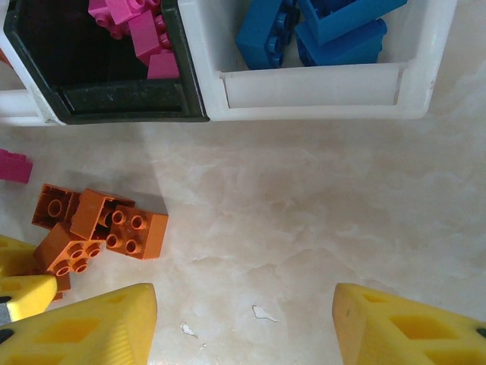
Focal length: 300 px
(1) If a grasp were aimed at the exact centre of this view, on which side of the orange brick @ 137,231 would the gripper close, right or left? Return JSON.
Solution: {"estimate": "right"}
(2) To push the orange brick @ 137,231 off the farther of the photo's left and right edges, which side of it do I poke, right or left? Return JSON.
Solution: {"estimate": "left"}
(3) Within the frame, could more equal-width items be lined up side by side to the right of the black container @ 88,74 than to its left? Return JSON.
Solution: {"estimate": "yes"}
